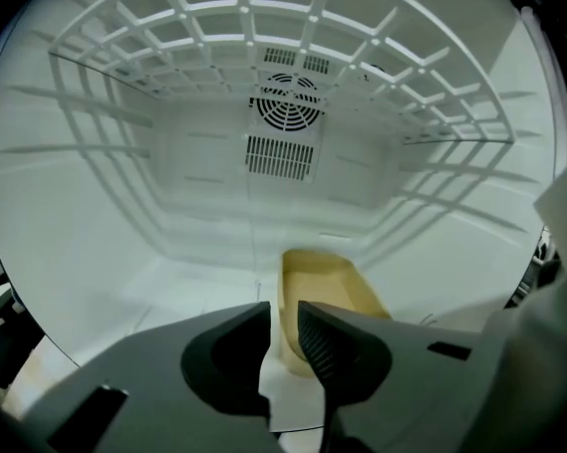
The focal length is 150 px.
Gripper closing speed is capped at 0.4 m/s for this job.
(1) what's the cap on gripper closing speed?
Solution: The gripper closing speed is capped at 0.4 m/s.
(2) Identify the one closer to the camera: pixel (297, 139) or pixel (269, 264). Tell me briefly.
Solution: Between pixel (297, 139) and pixel (269, 264), the one more in the foreground is pixel (297, 139).
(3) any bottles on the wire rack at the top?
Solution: No, none there.
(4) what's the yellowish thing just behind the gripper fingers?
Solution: It's a yellowish open tray or bin.
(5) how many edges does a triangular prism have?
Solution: 9 edges
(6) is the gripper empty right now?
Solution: Yes, there's nothing held between the fingers.
